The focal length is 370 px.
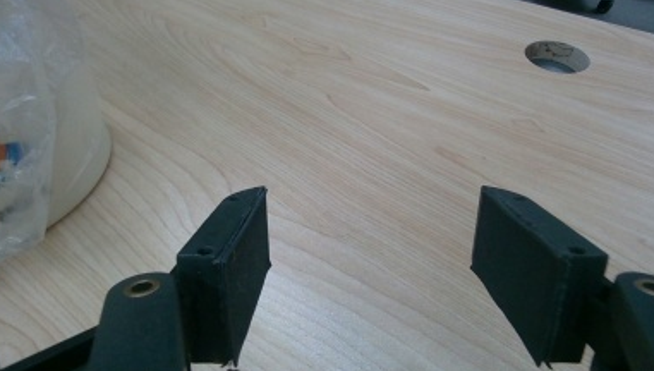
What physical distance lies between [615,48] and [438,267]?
26.5 cm

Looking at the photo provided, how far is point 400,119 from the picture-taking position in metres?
0.253

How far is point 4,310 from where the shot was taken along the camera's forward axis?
7.14 inches

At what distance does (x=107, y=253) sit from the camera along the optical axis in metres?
0.199

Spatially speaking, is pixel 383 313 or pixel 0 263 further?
pixel 0 263

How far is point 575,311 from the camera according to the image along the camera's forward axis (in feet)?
0.226

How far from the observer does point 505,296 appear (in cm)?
8.8

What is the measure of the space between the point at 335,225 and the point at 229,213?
4.60 inches

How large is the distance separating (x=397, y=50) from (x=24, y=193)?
265 mm

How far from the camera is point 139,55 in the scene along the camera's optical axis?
12.83 inches

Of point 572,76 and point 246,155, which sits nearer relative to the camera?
point 246,155

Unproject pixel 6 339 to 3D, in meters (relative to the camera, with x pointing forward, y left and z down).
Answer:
(0.172, 0.144, 0.069)

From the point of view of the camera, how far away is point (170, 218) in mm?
210

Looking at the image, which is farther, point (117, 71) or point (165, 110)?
point (117, 71)

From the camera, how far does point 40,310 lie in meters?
0.180

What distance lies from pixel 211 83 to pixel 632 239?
28.9 centimetres

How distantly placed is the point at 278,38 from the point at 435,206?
0.707 ft

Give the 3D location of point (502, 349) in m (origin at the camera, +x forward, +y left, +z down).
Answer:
(0.155, -0.075, 0.070)

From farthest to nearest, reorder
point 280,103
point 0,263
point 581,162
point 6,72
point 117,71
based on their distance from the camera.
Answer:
point 117,71, point 280,103, point 581,162, point 0,263, point 6,72

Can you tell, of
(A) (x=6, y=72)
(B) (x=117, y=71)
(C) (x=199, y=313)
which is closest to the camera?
(C) (x=199, y=313)

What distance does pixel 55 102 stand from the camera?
0.613 feet

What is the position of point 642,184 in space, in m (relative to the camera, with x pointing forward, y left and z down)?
(0.206, -0.181, 0.000)

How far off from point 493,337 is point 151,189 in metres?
0.199
